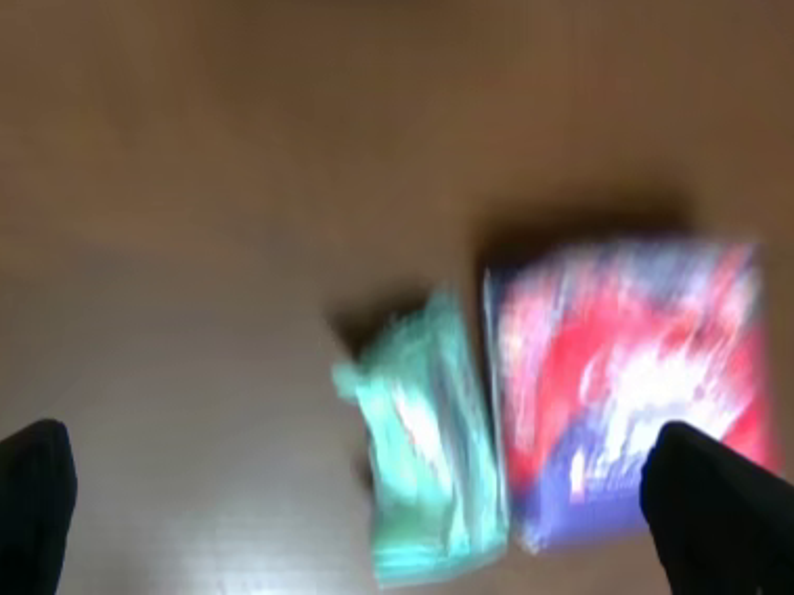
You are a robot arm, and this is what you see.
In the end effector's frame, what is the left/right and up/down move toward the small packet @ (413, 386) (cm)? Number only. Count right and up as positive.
2.8, -13.1
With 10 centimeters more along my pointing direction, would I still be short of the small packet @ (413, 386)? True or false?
true
